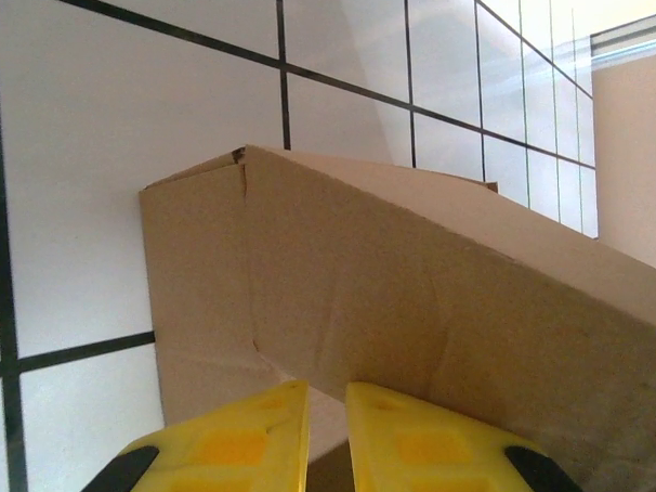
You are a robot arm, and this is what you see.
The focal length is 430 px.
From where this photo was taken, how far away is the point at <353, 146>? [meters] A rough figure will do. Tell me briefly.
Answer:
Somewhere near 0.21 m.
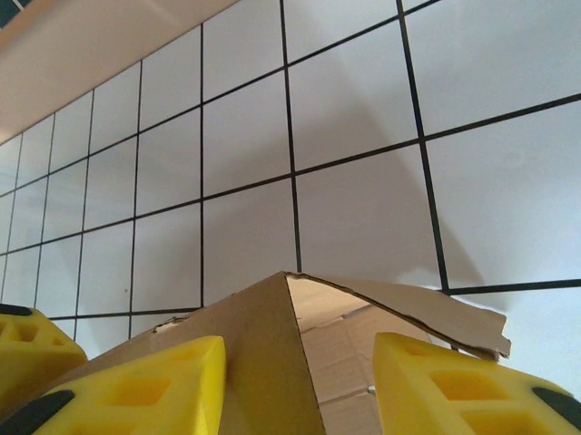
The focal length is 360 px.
From where this photo was taken, how far away is the point at <445, 158>? [meters] A rough figure will do. Tell me briefly.
Answer:
Somewhere near 0.23 m.
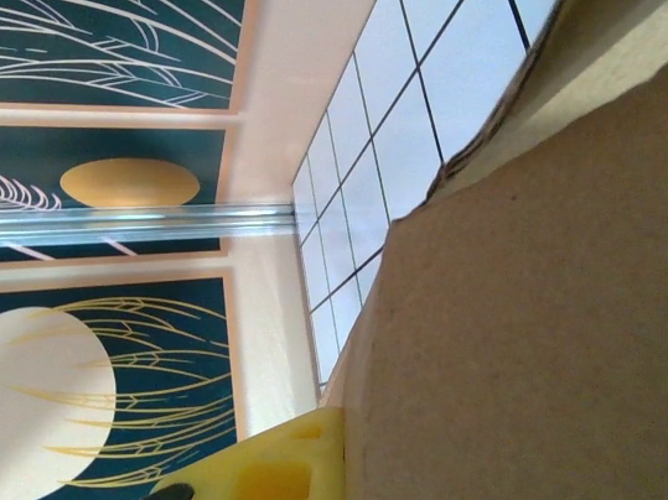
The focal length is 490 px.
From where this photo was taken, how far away is the point at <268, 298>? [meters] A rough figure will do. Tell me briefly.
Answer:
Somewhere near 0.79 m.
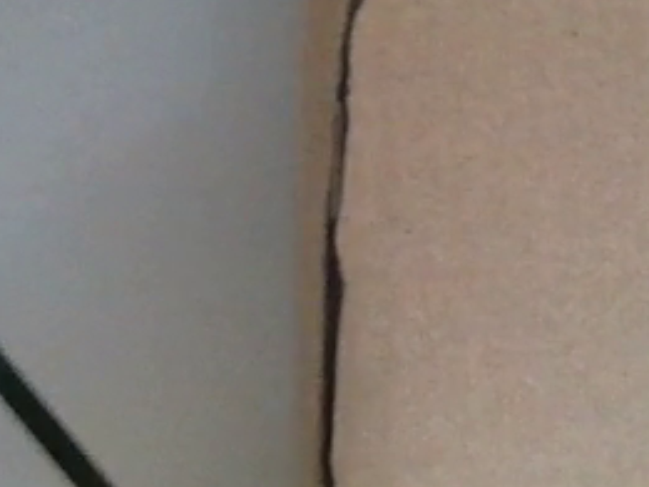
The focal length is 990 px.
From where this photo was taken, how far away is the point at <98, 453>? [meters] A rough figure will do. Tell me briefly.
Answer:
Somewhere near 0.12 m.
